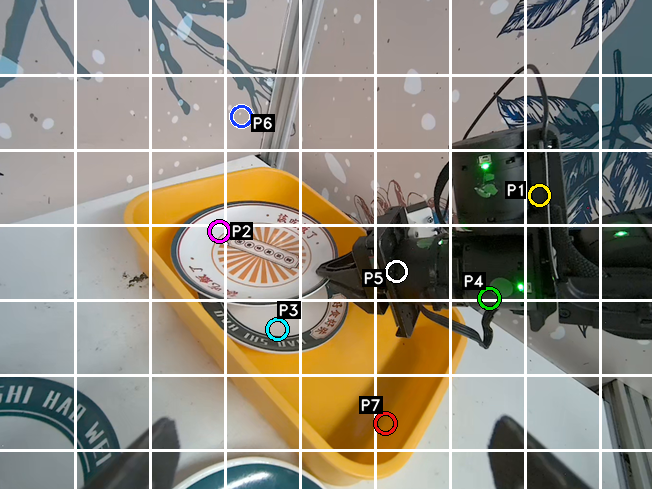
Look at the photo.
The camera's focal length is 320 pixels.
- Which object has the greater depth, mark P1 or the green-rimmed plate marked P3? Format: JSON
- {"result": "green-rimmed plate marked P3"}
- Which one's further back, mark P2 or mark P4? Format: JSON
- {"result": "mark P2"}
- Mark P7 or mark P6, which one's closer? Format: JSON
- {"result": "mark P7"}
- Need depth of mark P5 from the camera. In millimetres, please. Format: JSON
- {"result_mm": 278}
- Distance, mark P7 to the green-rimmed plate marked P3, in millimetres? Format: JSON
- {"result_mm": 143}
